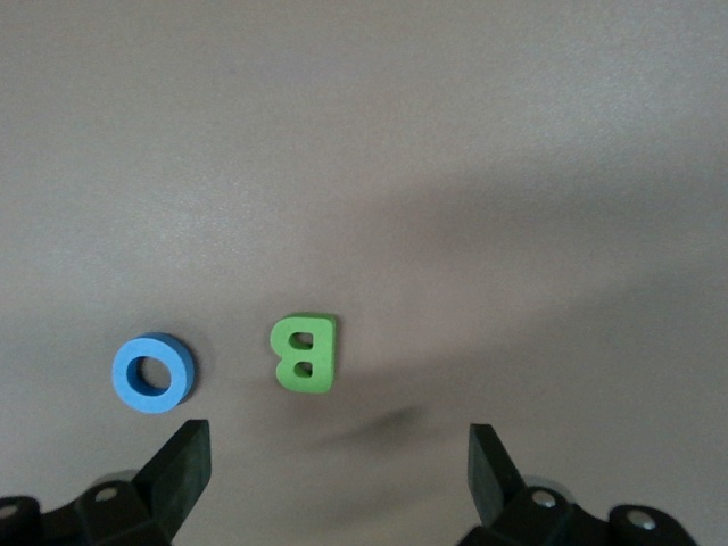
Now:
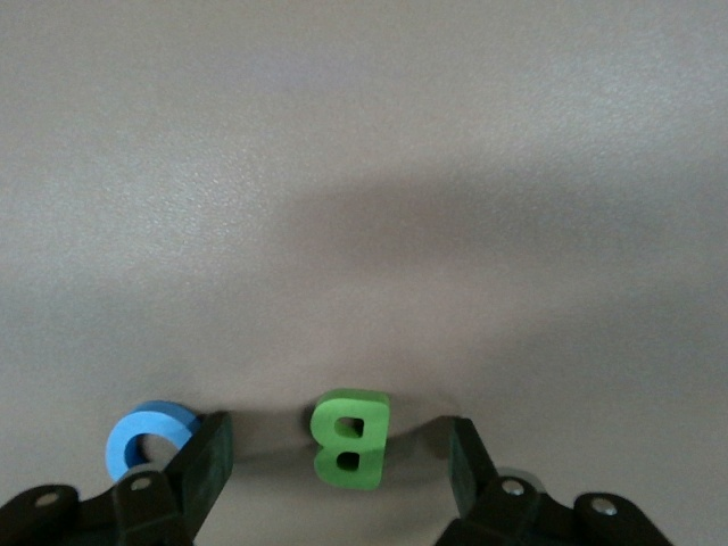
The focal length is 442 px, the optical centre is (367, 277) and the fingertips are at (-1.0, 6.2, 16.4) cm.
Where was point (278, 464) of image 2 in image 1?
[248, 378]
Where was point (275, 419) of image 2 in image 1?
[243, 338]
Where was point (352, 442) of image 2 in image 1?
[305, 353]
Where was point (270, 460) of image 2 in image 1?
[238, 371]
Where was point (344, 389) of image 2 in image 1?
[297, 312]
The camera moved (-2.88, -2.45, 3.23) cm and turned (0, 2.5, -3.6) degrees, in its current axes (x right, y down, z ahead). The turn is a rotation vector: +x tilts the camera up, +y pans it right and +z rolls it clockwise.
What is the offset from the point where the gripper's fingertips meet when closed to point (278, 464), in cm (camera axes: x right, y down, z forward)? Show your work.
In image 1: (248, 378)
Lens distortion: small
With the camera's turn undone = (248, 378) rotated by (0, -2.5, 3.6) degrees = (221, 371)
Shift in y = 371 − 464 = -93 px
Pixels from centre = 371 − 277 = 94 px
Depth = (focal length × move down − pixels from centre × move ahead) / shift = (442 × (-2.45) − 94 × 3.23) / (-93) = (-1082.9 − 303.62) / (-93) = -1386.52 / (-93) = 14.9 cm
Right of the camera = (x − centre x) × depth / focal length = (278 − 367) × 14.9 / 442 = -3.0 cm
Down from the camera = (y − centre y) × depth / focal length = (464 − 277) × 14.9 / 442 = 6.3 cm
Offset = (right, down, depth) − fingertips = (-3.0, 6.3, 14.9) − (-1.0, 6.2, 16.4) = (-2.0, 0.1, -1.5) cm
Between the fingers? yes
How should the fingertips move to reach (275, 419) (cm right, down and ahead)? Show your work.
In image 1: (243, 338)
Lens distortion: small
With the camera's turn undone = (243, 338) rotated by (0, -2.5, 3.6) degrees = (218, 330)
Shift in y = 330 − 419 = -89 px
Pixels from centre = 330 − 277 = 53 px
Depth = (focal length × move down − pixels from centre × move ahead) / shift = (442 × (-2.45) − 53 × 3.23) / (-89) = (-1082.9 − 171.19) / (-89) = -1254.09 / (-89) = 14.1 cm
Right of the camera = (x − centre x) × depth / focal length = (275 − 367) × 14.1 / 442 = -2.9 cm
Down from the camera = (y − centre y) × depth / focal length = (419 − 277) × 14.1 / 442 = 4.5 cm
Offset = (right, down, depth) − fingertips = (-2.9, 4.5, 14.1) − (-1.0, 6.2, 16.4) = (-1.9, -1.7, -2.3) cm
Between the fingers? no
